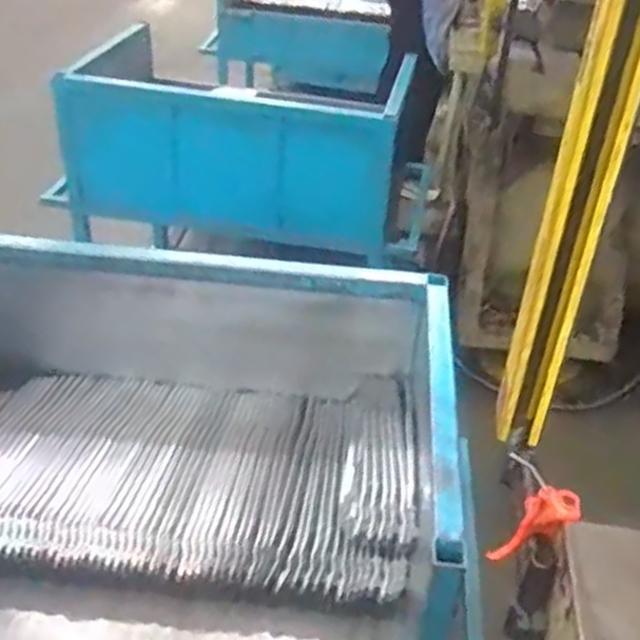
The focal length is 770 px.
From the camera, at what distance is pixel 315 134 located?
223.5cm

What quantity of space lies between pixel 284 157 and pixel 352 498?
1.31 meters

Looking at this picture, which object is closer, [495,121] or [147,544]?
[147,544]

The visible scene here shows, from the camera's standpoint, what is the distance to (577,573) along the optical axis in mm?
842

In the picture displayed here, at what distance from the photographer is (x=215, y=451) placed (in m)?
1.44

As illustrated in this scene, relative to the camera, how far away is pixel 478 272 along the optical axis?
2.84 metres

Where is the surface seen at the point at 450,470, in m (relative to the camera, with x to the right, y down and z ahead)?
(0.175, 0.201, 1.024)

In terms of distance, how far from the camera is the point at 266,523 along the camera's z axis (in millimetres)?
1291

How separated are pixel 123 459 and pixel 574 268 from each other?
0.92 meters

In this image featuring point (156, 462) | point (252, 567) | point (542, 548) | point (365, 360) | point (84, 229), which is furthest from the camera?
point (84, 229)

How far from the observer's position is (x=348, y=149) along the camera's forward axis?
2229mm

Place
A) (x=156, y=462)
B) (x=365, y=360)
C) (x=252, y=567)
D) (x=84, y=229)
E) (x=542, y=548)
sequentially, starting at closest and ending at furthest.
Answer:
(x=542, y=548) < (x=252, y=567) < (x=156, y=462) < (x=365, y=360) < (x=84, y=229)

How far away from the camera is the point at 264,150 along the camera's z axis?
90.80 inches

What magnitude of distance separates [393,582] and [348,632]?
10.6cm

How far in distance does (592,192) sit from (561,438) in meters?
1.96

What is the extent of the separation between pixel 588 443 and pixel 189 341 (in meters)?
1.52

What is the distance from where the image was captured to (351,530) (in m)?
1.23

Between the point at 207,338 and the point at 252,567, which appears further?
the point at 207,338

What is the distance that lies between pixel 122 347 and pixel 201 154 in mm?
942

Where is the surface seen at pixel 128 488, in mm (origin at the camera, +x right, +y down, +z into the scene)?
(-328, 289, 1340)

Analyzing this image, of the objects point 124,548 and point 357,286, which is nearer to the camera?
point 124,548

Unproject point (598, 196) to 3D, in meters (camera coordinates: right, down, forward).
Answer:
(0.270, -0.120, 0.730)

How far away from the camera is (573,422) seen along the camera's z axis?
8.830ft
